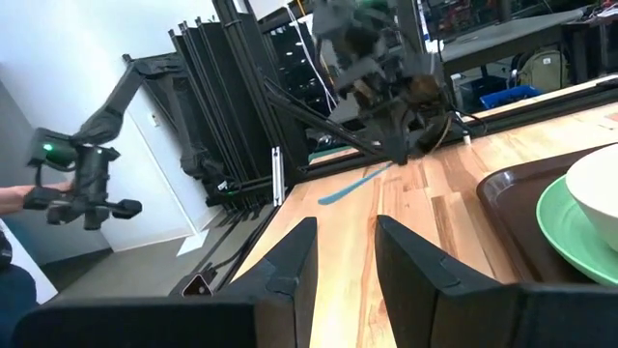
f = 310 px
Along the tool axis, the tray @ 509,191 sits beyond the tool tip by 30.4 cm.
In the wrist view, the vertical jog that puts the tool tip in line with the green plate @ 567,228 is 10.2 cm down.
The lateral correction needed for the tray @ 509,191 is to the right.
Right now, the white bowl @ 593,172 is 33.3 cm from the gripper tips.
The lateral move that lines the hand up with the green plate is 24.1 cm right.
Along the tool axis, the green plate sits beyond the tool tip by 17.4 cm.
